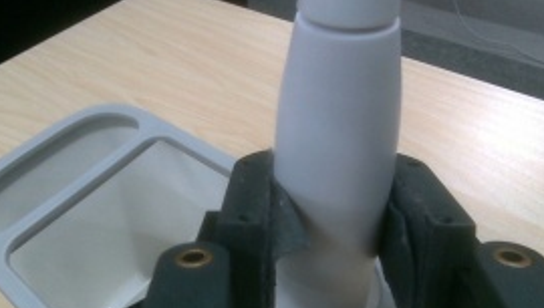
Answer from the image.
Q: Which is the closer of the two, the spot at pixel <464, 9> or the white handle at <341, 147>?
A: the white handle at <341, 147>
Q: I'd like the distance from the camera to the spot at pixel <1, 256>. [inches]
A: approximately 5.3 in
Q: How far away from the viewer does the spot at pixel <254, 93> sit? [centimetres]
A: approximately 36.1 cm
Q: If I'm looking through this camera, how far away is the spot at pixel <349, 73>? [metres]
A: approximately 0.075 m
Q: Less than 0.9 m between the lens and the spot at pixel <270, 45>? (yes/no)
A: yes
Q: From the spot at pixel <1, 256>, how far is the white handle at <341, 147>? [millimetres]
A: approximately 115 mm
